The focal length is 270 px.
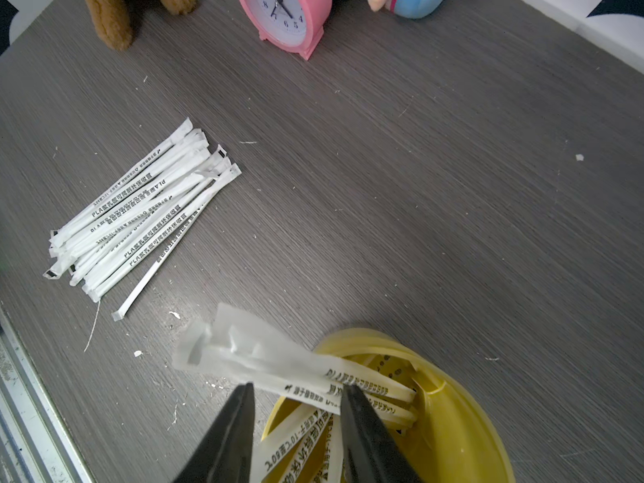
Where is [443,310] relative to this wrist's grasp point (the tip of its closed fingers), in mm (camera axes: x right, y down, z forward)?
(128, 14, 187)

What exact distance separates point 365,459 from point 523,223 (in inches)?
11.85

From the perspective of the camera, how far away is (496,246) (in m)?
0.289

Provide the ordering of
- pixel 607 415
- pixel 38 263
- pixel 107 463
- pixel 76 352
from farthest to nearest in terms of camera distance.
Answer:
pixel 38 263, pixel 76 352, pixel 107 463, pixel 607 415

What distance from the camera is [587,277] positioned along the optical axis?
27.8 centimetres

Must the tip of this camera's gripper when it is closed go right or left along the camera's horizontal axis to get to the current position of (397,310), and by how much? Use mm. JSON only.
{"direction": "right", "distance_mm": 83}

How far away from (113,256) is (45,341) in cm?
13.4

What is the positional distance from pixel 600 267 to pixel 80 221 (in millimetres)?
579

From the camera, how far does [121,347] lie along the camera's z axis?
0.304m

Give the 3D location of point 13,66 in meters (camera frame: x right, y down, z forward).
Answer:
(-0.495, -0.262, 0.397)

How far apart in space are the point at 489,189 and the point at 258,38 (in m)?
0.333

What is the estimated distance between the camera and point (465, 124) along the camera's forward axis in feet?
1.028

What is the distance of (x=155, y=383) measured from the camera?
0.293 metres

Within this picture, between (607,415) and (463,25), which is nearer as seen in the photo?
(607,415)

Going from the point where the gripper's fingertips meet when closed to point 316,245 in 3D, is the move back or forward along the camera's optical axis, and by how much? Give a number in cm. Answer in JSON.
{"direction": "forward", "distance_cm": 20.9}

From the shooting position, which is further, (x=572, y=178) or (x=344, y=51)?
(x=344, y=51)

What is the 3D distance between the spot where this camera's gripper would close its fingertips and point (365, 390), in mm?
42

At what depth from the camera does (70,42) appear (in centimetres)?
39.2

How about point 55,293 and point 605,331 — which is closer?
point 605,331

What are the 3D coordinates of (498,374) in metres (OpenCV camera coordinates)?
(0.166, 0.117, 0.269)

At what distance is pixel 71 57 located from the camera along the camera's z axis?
387mm

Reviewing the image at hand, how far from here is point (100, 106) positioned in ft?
1.198

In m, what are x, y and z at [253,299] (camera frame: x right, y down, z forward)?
(-0.079, 0.061, 0.299)

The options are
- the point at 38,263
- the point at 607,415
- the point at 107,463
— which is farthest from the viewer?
the point at 38,263

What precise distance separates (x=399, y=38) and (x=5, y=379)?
0.630 meters

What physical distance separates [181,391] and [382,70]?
0.418m

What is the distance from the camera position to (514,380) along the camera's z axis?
10.51 inches
